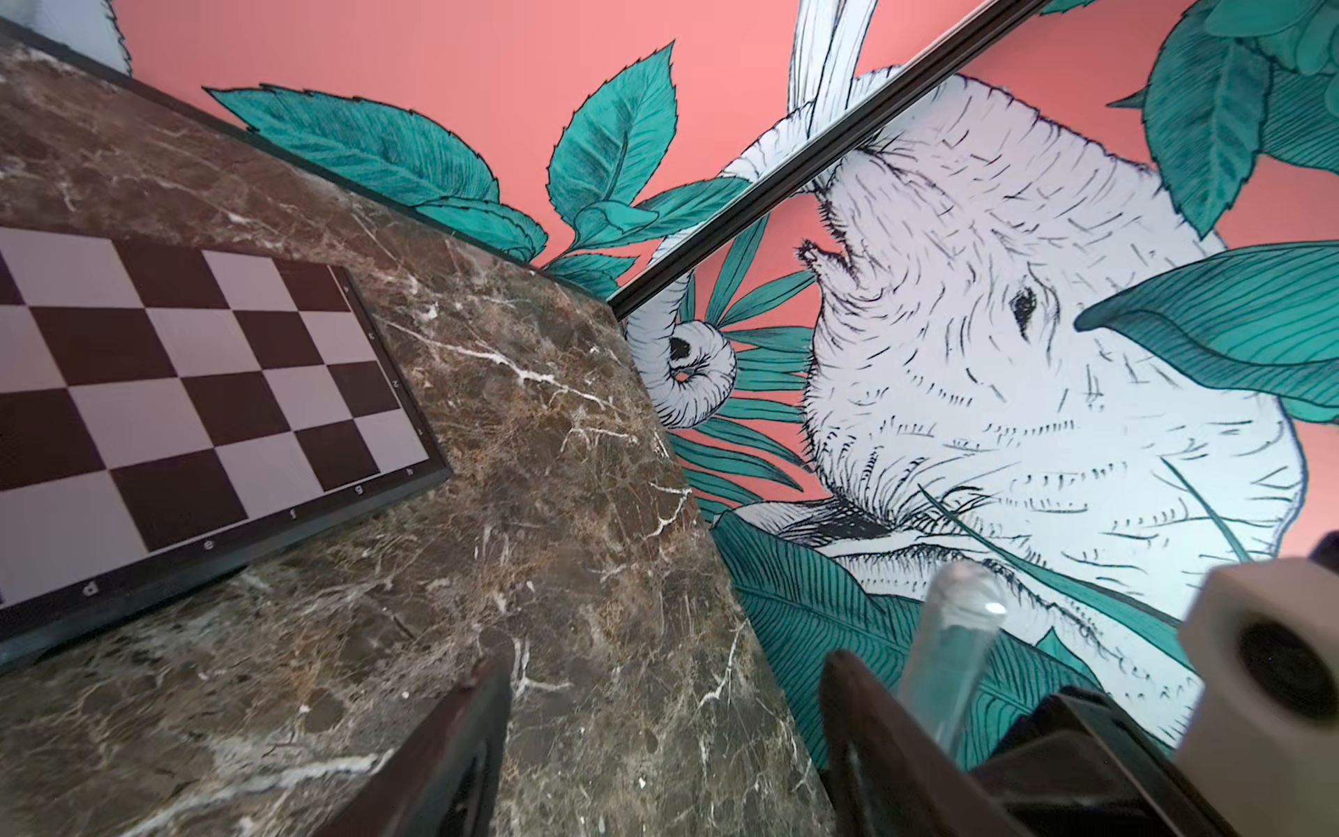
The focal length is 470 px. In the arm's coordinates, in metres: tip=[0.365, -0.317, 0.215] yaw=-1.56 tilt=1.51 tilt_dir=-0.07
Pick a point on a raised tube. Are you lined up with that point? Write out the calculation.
Raised tube: pixel (949, 651)
Where the gripper would land if it went straight down: below the picture
Offset right in the picture ≈ 0.027 m
Offset up in the picture ≈ -0.002 m
Picture right, in the arm's axes = (cos(yaw), sin(yaw)) = (cos(-1.56), sin(-1.56)) = (0.011, -1.000)
Picture up, in the arm's axes = (-sin(yaw), cos(yaw)) = (1.000, 0.011)
Move = offset right · picture right + offset up · picture up = 0.027 · (0.011, -1.000) + (-0.002) · (1.000, 0.011) = (-0.002, -0.027) m
Goal = tip + move = (0.365, -0.317) + (-0.002, -0.027) = (0.363, -0.344) m
Distance to move = √((-0.002)² + (-0.027)²) = 0.027 m
Lined up (within 0.02 m)? 0.027 ≥ 0.02, so no
